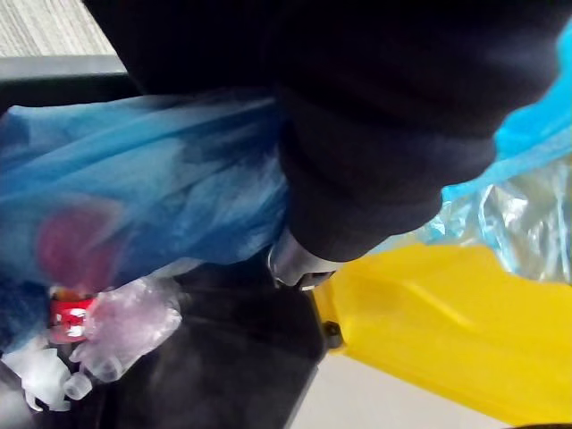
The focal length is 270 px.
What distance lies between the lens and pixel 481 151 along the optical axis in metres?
0.088

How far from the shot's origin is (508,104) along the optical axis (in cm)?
7.3

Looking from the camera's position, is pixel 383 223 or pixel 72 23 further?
pixel 72 23

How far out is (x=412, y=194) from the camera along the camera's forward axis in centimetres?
7.8

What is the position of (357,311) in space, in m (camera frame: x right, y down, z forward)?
(0.078, 0.106, 0.320)

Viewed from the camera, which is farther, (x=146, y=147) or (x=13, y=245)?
(x=13, y=245)

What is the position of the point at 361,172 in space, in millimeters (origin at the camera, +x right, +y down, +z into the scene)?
(19, -14, 73)

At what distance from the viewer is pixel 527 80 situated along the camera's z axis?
68 mm

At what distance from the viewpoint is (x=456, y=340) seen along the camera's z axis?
0.815ft

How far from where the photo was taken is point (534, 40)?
63 millimetres

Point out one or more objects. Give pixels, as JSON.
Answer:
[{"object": "red can", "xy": [71, 315]}]

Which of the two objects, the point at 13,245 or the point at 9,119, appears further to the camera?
the point at 13,245

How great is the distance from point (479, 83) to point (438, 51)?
0.044 feet

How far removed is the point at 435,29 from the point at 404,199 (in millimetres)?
42

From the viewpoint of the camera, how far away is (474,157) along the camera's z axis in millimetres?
87

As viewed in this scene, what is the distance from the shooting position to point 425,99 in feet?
0.239

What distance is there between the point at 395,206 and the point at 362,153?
20 mm

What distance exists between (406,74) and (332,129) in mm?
23
